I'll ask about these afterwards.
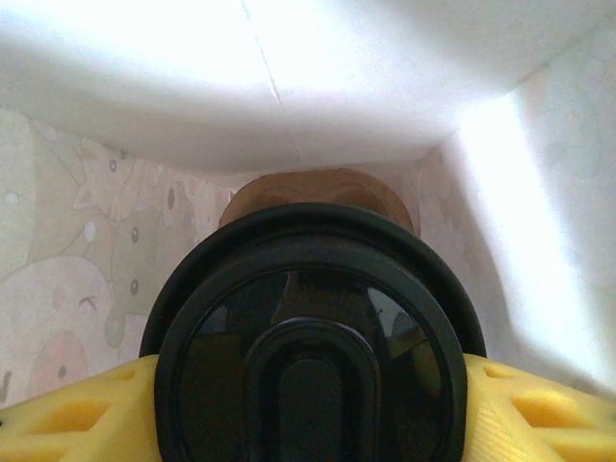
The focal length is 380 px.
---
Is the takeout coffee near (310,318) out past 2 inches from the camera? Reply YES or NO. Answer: YES
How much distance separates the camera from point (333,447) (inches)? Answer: 3.1 inches
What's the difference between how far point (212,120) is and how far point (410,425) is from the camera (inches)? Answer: 1.2 inches
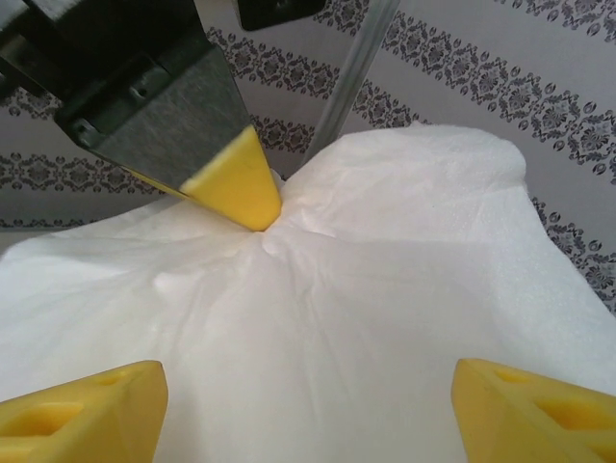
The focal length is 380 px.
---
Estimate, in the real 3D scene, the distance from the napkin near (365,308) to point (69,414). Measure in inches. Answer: 4.1 inches
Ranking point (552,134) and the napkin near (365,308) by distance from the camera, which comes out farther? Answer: Point (552,134)
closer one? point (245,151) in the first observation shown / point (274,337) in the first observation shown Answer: Point (274,337) in the first observation shown
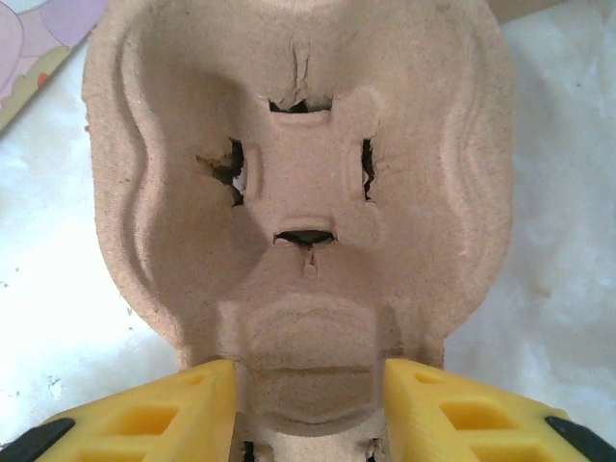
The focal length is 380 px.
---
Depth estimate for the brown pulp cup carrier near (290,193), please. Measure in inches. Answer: 5.1 inches
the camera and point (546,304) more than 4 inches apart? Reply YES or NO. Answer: YES
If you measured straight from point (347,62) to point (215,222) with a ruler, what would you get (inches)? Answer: 2.4 inches
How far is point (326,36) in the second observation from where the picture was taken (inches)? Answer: 28.6 inches
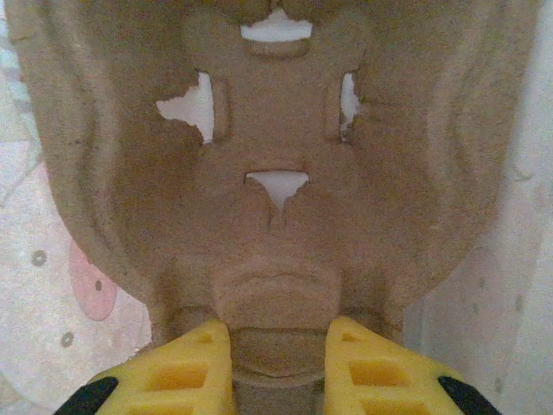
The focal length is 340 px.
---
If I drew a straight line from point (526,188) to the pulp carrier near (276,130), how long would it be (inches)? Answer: 3.6 inches
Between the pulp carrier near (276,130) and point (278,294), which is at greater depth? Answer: The pulp carrier near (276,130)
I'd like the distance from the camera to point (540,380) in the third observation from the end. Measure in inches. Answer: 3.0 inches
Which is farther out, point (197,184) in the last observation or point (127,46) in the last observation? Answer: Point (197,184) in the last observation
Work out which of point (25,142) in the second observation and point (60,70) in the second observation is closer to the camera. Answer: Point (60,70) in the second observation
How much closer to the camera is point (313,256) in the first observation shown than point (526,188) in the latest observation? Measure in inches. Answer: 1.7 inches
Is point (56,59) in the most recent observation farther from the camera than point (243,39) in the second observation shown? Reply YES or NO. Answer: NO
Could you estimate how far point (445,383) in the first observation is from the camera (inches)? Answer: 3.0 inches
